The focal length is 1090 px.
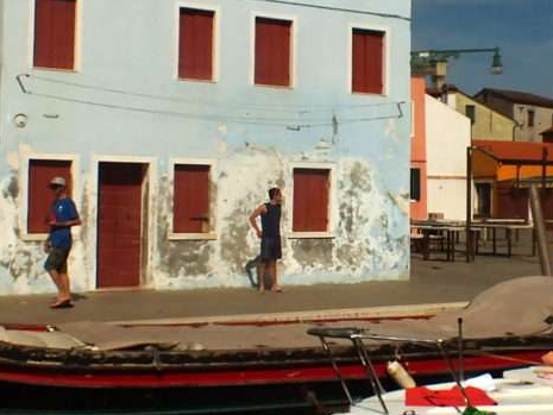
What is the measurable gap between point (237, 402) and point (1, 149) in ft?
24.5

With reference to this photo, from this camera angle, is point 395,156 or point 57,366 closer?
point 57,366

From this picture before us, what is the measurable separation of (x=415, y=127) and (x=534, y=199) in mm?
22199

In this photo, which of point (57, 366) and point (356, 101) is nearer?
point (57, 366)

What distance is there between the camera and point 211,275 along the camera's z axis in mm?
20080

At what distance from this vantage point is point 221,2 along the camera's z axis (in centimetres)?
2045

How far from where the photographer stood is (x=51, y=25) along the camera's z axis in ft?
62.5

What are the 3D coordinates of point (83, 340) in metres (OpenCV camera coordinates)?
(-2.17, 1.51, 12.82)

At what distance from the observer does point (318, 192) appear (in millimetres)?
21368

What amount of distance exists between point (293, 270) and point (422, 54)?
50.1m

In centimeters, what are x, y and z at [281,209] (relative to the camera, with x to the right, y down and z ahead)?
(10, 4, 2013)

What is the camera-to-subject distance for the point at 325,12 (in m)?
21.5

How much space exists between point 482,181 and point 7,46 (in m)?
37.1

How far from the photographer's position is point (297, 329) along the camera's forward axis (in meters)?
14.0

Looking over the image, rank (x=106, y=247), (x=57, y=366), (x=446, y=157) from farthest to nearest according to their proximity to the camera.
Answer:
(x=446, y=157), (x=106, y=247), (x=57, y=366)

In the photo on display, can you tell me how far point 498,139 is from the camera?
68.5 metres

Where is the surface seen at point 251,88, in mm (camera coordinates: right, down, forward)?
(-467, -2254, 20718)

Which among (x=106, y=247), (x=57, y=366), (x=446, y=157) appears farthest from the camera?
(x=446, y=157)

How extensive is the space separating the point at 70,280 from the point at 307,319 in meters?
4.61

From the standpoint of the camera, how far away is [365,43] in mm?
22104

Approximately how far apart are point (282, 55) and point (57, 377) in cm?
1048

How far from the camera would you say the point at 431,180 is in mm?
45499

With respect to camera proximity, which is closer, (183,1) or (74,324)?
(74,324)
